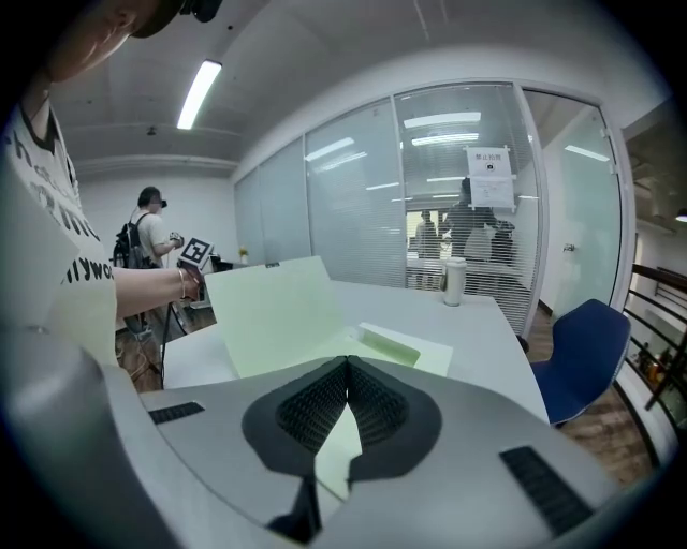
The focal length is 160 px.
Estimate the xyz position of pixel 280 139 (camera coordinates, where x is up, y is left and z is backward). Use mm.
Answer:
(1879, 925, -1730)

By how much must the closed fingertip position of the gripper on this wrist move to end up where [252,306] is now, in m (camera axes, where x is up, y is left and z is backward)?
(-0.008, 0.192, -0.200)

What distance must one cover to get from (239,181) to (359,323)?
3480mm

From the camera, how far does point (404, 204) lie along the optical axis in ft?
3.951

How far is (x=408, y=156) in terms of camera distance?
1076 millimetres

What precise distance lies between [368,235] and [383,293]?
0.789 meters

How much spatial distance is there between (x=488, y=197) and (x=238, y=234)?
3.768 meters

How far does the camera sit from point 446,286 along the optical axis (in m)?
0.591

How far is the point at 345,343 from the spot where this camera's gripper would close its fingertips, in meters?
0.333

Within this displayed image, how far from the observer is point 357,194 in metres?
1.393

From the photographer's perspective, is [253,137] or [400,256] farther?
[253,137]

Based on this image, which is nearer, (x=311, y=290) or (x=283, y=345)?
(x=283, y=345)

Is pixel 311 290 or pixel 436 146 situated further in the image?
pixel 436 146

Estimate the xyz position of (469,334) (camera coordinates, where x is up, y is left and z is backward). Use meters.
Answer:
(-0.169, -0.357, -0.396)

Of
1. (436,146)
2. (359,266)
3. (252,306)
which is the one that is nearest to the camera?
(252,306)

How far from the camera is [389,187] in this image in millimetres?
1231

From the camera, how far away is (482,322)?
44.0cm

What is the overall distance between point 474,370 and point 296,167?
227.0cm

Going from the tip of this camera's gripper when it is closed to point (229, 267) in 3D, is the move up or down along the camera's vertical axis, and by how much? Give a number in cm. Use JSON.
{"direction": "up", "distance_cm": 7.4}

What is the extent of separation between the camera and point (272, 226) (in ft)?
7.116

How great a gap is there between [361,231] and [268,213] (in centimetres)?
154.2

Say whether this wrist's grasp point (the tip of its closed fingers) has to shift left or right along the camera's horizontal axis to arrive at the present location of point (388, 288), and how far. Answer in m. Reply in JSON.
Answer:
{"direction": "right", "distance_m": 0.222}

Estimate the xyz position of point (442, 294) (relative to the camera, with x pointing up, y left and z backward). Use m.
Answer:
(-0.085, -0.458, -0.717)

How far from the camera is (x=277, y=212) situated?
204.4 centimetres

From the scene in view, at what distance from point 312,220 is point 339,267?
0.623 m

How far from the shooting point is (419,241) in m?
1.220

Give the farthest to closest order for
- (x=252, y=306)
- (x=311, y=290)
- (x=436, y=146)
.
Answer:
(x=436, y=146) > (x=311, y=290) > (x=252, y=306)
